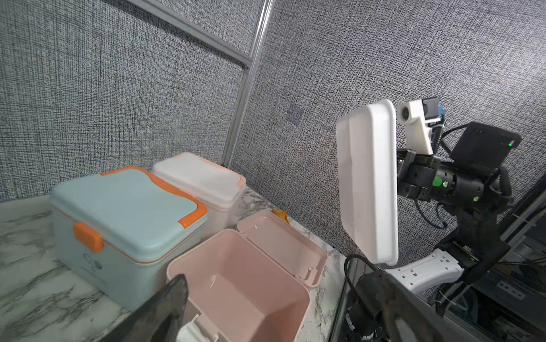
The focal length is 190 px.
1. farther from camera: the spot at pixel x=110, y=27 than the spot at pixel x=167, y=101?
No
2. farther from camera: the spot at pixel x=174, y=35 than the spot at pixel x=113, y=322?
Yes
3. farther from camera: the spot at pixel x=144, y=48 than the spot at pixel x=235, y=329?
Yes
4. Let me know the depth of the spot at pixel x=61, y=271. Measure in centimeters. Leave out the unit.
34.3
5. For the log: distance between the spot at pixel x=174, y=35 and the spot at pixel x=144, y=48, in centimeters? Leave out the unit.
9.9
